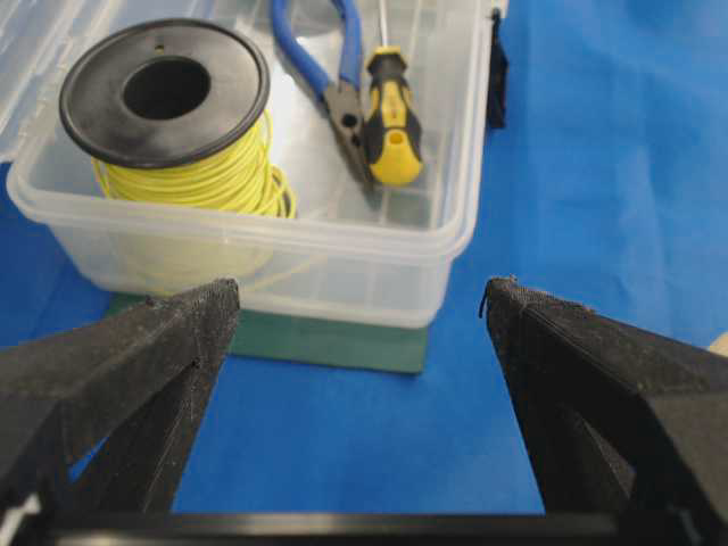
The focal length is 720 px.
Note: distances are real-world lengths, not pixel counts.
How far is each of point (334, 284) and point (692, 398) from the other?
21.3 cm

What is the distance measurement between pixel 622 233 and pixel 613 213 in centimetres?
1.3

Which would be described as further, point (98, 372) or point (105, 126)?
point (105, 126)

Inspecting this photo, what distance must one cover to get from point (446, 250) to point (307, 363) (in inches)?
3.77

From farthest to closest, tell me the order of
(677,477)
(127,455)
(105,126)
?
1. (105,126)
2. (127,455)
3. (677,477)

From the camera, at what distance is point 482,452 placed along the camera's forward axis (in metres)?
0.298

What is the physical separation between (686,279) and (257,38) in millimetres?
276

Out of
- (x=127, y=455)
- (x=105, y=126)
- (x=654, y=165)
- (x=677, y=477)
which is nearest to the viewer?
(x=677, y=477)

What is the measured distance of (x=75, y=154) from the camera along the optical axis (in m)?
0.285

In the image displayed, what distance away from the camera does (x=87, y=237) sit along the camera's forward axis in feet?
0.950

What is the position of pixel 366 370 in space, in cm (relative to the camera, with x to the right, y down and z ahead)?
(0.7, 4.5, 32.1)

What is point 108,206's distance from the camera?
0.900 feet

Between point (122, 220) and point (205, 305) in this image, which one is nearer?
point (205, 305)

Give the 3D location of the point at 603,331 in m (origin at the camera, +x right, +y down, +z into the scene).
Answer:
(0.042, 0.010, 0.120)

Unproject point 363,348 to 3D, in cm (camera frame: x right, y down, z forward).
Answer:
(0.6, 3.6, 32.4)

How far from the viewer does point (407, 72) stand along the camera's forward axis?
0.416 m

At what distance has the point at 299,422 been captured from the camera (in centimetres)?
30.7

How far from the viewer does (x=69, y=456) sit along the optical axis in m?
0.091

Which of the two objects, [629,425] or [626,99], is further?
[626,99]

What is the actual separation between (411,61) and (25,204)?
23.6 centimetres

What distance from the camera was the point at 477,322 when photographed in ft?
1.091

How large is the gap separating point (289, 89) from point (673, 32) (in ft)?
0.790

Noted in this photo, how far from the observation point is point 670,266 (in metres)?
0.348
